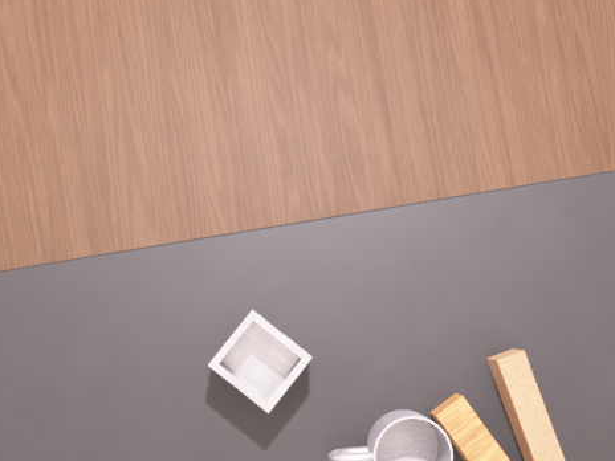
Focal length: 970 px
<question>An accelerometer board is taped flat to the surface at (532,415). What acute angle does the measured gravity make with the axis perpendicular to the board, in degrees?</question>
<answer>0</answer>
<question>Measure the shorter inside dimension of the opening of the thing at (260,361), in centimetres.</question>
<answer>5.4</answer>
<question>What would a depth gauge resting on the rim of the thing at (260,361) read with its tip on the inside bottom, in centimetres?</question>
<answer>5.8</answer>
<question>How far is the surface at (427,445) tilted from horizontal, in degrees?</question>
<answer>0</answer>
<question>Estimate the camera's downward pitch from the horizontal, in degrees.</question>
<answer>85</answer>
